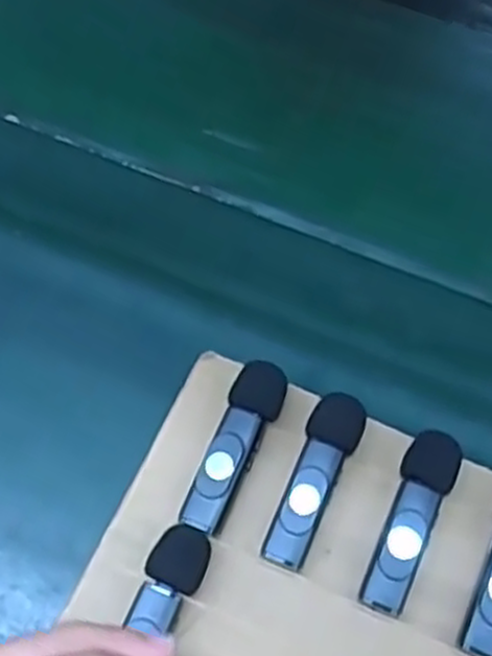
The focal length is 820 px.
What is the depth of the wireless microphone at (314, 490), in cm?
29.4
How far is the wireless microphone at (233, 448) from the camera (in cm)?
29.6
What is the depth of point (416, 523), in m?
0.28
